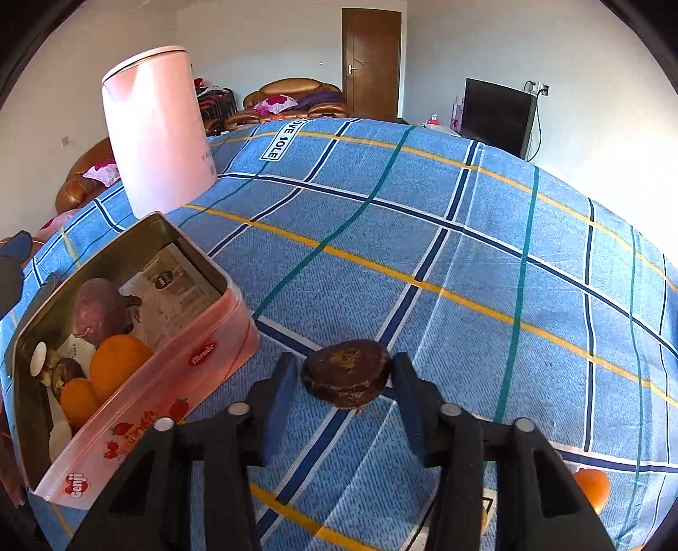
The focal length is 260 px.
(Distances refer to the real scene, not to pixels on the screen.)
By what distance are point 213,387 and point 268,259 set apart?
0.341 ft

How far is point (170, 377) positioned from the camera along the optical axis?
9.5 centimetres

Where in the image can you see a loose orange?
[590, 488]

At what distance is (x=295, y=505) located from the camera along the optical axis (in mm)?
85

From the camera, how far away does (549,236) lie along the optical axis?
0.615 ft

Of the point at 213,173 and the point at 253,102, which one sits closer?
the point at 213,173

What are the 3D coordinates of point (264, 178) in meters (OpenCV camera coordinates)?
(-0.094, -0.137, 0.284)

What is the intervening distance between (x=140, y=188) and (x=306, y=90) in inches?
137.74

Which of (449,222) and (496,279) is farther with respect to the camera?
(449,222)

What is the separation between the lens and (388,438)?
0.353 ft

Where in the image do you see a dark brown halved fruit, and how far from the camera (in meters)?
(345, 373), 0.109 meters

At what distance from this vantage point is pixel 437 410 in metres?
0.076

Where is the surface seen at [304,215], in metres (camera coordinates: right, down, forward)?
(-0.035, -0.071, 0.232)

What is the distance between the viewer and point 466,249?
0.644 feet

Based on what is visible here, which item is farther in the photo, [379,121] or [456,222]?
[379,121]

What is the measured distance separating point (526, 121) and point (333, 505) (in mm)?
1558

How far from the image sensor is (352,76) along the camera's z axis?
9.600 ft

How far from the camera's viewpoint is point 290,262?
0.188 meters

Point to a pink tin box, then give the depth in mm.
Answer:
(204, 352), 107 mm

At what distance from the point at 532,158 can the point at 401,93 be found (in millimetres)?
3191
